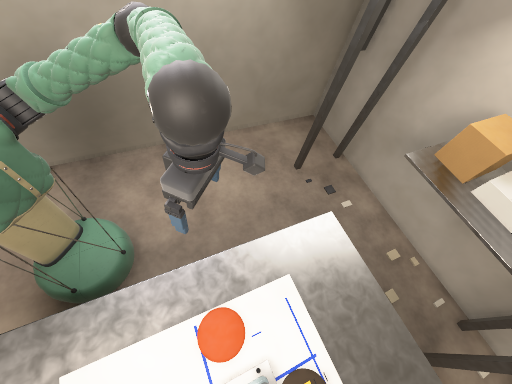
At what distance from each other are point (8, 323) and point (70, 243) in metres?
0.571

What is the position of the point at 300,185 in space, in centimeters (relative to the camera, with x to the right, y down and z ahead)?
(42.9, -6.3, 230.9)

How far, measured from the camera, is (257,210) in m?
2.090

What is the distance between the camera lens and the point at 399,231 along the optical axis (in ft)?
7.236

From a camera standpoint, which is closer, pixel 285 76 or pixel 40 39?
pixel 40 39

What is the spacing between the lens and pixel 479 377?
166.4cm

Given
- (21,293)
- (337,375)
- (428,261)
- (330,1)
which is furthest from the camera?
(428,261)

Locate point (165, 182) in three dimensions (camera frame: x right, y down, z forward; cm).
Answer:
(-11.7, -1.2, 31.0)

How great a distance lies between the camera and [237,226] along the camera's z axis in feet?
6.499

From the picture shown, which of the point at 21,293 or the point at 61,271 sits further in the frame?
the point at 21,293

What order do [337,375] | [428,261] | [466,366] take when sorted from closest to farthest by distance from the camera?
[337,375]
[466,366]
[428,261]

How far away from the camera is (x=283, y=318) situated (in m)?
0.945

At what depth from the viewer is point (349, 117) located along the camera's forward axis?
2407mm

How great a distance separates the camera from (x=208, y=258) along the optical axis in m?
1.036

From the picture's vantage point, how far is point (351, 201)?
230.2 centimetres

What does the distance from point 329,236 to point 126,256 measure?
1288 mm

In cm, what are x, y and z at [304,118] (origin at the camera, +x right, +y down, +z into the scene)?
(57.7, -87.4, 284.9)

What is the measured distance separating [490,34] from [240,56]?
60.92 inches

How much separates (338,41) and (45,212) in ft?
8.277

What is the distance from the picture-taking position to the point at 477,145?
1113 millimetres

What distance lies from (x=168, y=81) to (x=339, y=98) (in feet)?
8.442

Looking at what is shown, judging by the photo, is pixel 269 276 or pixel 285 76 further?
pixel 285 76

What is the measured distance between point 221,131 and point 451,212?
2.125 m
